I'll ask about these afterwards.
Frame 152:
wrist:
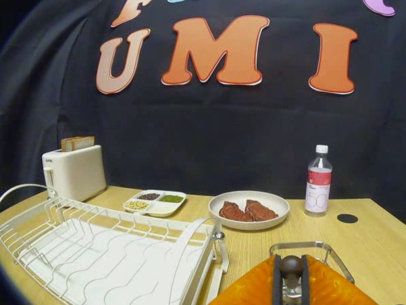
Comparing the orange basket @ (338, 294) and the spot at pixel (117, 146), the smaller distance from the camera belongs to the orange basket @ (338, 294).
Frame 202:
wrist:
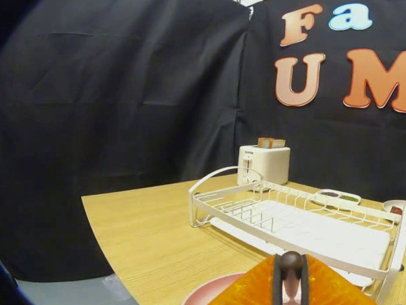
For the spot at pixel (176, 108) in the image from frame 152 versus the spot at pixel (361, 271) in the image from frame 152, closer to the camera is the spot at pixel (361, 271) in the image from frame 152.
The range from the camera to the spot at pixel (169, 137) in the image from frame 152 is 73.9 cm.
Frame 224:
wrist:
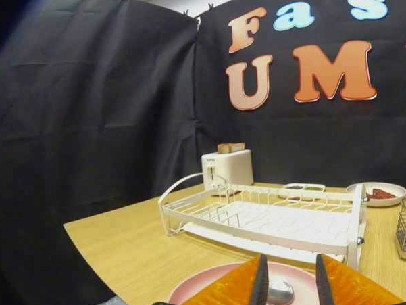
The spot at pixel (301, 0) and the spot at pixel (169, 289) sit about 130.1 cm from each other.
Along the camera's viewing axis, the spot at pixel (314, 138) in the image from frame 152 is 58.9 cm out.
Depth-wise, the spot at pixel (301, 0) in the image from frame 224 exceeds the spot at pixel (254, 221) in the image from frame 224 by 31.4 cm.
